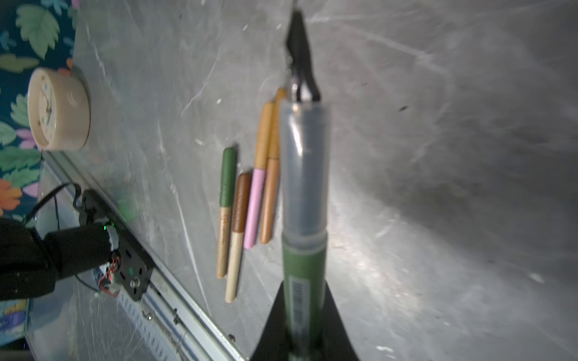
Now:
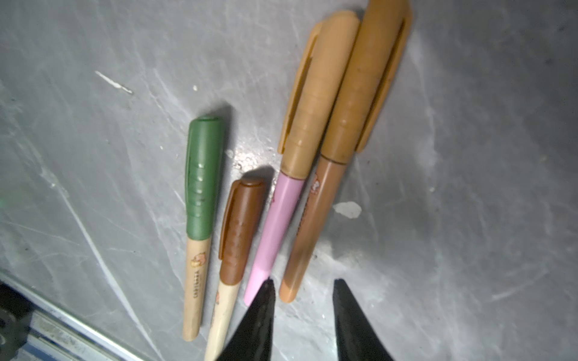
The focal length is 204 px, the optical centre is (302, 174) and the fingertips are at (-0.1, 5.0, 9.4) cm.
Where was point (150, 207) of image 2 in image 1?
[208, 197]
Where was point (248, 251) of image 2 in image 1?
[245, 211]
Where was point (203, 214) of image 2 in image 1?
[226, 192]
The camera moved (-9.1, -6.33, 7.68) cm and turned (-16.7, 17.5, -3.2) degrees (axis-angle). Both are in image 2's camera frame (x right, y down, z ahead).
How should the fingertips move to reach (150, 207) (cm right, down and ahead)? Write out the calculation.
Match in image 1: (208, 197)
Lens distortion: small
Without the rotation = (208, 197) rotated by (16.7, -17.5, 3.2) degrees = (114, 126)
Shift in y = 126 − 207 = -81 px
Pixels from centre = 126 − 174 = -48 px
Depth = (focal length × move down − pixels from centre × move ahead) / shift = (204 × (-6.33) − (-48) × 7.68) / (-81) = (-1291.32 − (-368.64)) / (-81) = -922.68 / (-81) = 11.4 cm
Right of the camera ≈ -8.6 cm
Down from the camera ≈ 1.7 cm
Offset = (right, down, depth) − fingertips = (-8.6, 1.7, 11.4) − (-0.1, 5.0, 9.4) = (-8.5, -3.3, 2.0) cm
Would closing now pinch that exact spot? no
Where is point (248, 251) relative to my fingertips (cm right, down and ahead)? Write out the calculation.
Match in image 1: (245, 211)
Lens distortion: small
Without the rotation = (245, 211) rotated by (16.7, -17.5, 3.2) degrees = (169, 146)
Shift in y = 146 − 251 = -105 px
Pixels from centre = 146 − 174 = -28 px
Depth = (focal length × move down − pixels from centre × move ahead) / shift = (204 × (-6.33) − (-28) × 7.68) / (-105) = (-1291.32 − (-215.04)) / (-105) = -1076.28 / (-105) = 10.3 cm
Right of the camera ≈ -2.7 cm
Down from the camera ≈ 3.7 cm
Offset = (right, down, depth) − fingertips = (-2.7, 3.7, 10.3) − (-0.1, 5.0, 9.4) = (-2.6, -1.3, 0.9) cm
Would closing now pinch that exact spot? maybe
